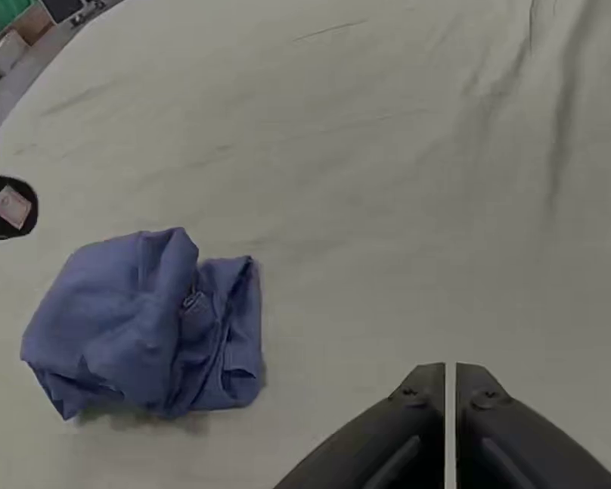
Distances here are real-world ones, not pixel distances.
I want to know how far the point at <123, 233> is from the point at <377, 76>. Reply in plain English.
Approximately 34.7cm.
Is the distance from the camera to the point at <91, 278> smaller than the distance from the camera to the point at <377, 76>?
Yes
What's the range from the camera to the point at <314, 249>? Reply in plain English.
I'd say 35.4cm.
At what distance from the camera does the point at <123, 233> appear? Reply in plain English.
Somewhere near 50.0cm.
Find out if the point at <531, 32> is farther than 60cm from the camera
No
camera to the point at <128, 42> distance pls
Reply in plain English.
It's roughly 99.2cm from the lens.
Using depth, how far is the point at <128, 42> from the point at <531, 32>? Reply in plain English.
97.5cm or so.
Range to the point at <147, 136>? Reply in plain English.
The point at <147, 136> sits about 61.0cm away.
